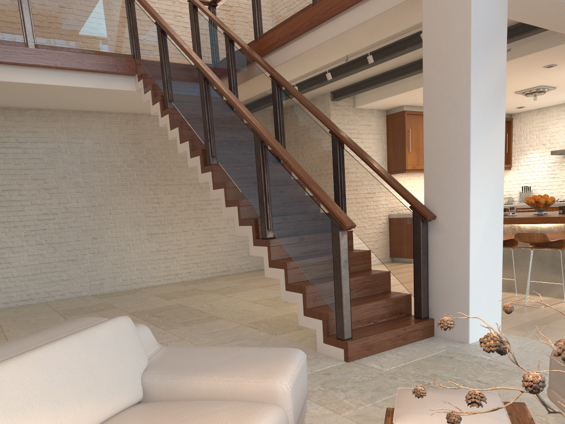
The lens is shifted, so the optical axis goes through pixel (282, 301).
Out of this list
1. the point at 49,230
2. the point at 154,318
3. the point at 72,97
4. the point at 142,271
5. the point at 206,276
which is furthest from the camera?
the point at 206,276

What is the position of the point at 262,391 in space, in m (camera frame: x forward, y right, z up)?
(2.04, -0.08, -0.38)

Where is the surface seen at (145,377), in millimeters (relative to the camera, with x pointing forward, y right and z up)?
(2206, -626, -349)

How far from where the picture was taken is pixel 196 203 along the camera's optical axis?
28.4 ft

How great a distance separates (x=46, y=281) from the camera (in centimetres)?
744

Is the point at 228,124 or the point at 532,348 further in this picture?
the point at 228,124

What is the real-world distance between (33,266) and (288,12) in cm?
508

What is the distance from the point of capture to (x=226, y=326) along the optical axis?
5.10 m

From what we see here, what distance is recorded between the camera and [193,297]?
6.96 meters

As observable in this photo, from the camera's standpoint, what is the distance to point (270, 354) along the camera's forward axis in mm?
2288

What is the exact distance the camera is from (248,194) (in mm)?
4592

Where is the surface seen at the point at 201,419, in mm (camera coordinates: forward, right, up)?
(1805, -305, -443)

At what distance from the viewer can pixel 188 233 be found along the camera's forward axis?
8637 mm

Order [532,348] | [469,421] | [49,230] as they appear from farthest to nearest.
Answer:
1. [49,230]
2. [532,348]
3. [469,421]

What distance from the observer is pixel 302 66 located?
588 centimetres

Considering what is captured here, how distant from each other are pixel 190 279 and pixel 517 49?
603 centimetres

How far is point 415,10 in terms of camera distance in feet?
14.3

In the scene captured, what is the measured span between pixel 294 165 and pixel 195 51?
4057mm

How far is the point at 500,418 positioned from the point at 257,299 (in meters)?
4.93

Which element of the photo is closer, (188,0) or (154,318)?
(154,318)

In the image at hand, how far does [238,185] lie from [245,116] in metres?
0.67

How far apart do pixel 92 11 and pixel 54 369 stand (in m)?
6.00

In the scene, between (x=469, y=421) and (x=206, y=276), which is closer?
(x=469, y=421)
